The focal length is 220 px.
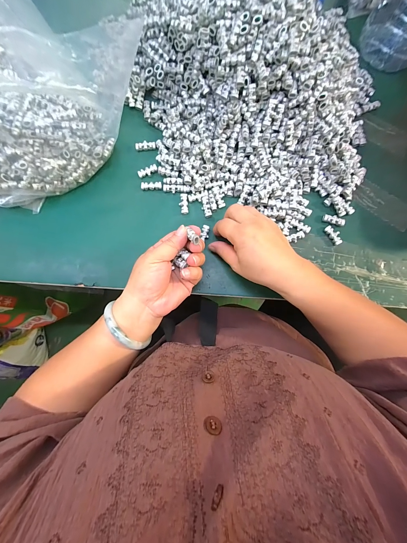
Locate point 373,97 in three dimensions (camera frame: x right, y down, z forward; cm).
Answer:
(27.1, -27.8, 35.6)

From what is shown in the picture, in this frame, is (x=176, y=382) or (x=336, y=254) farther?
(x=336, y=254)

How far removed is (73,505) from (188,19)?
499mm

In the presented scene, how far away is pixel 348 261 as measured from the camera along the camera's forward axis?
324 millimetres

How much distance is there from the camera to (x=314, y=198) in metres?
0.336

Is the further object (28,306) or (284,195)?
(28,306)

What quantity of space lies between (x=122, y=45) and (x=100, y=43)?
0.140 feet

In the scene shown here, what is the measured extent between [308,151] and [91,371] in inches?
15.64

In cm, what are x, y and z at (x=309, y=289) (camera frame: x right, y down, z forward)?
(11.9, 2.1, 25.1)

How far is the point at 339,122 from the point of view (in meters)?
0.304

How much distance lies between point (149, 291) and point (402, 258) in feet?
1.196

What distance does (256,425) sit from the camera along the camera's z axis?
168 mm

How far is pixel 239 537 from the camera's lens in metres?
0.128

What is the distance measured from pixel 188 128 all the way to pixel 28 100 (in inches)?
8.18

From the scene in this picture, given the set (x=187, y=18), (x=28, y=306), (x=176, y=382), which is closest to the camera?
(x=176, y=382)

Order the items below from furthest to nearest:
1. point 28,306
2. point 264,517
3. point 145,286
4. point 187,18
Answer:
point 28,306 > point 187,18 > point 145,286 > point 264,517

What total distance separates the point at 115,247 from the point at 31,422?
21.7cm

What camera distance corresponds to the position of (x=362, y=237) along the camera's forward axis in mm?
329

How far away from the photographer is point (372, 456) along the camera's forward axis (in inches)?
5.90

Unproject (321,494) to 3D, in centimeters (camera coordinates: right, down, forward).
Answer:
(7.4, 14.0, 13.9)

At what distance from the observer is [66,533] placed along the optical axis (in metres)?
0.124

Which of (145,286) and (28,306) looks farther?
(28,306)

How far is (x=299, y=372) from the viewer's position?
0.209 m
